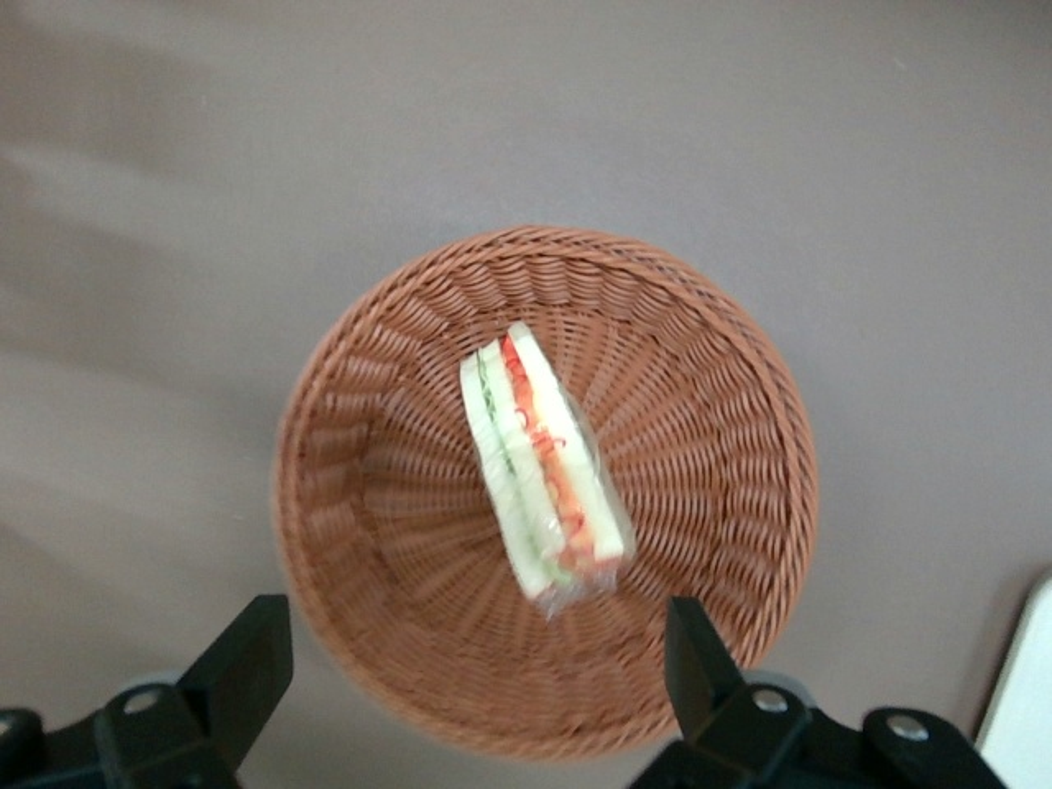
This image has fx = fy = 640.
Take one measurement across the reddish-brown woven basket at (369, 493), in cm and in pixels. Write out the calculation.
Actual span: about 28.9 cm
Edge pixels: (337, 657), (755, 323)
Apparent span = sqrt((755 - 337)^2 + (657 - 323)^2) = 535 px
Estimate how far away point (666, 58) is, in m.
0.38
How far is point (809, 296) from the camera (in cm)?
38.5
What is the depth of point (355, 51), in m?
0.38
